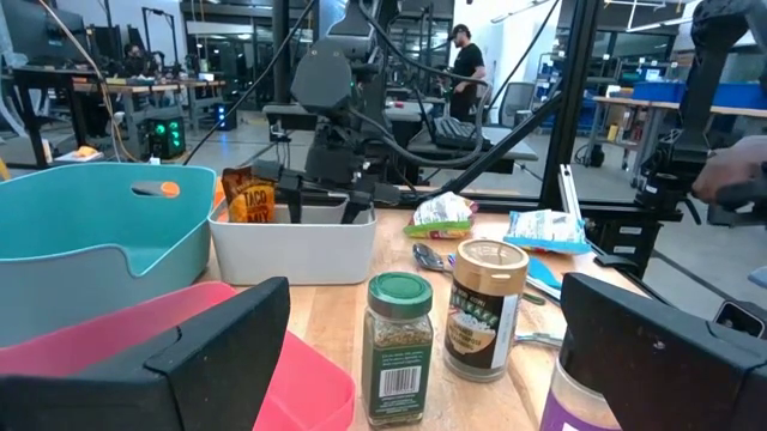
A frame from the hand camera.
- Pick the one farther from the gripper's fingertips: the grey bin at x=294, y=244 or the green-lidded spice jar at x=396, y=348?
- The grey bin.
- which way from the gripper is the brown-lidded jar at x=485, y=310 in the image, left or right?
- Right.
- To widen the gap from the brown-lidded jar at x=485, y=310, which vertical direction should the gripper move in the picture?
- Up.
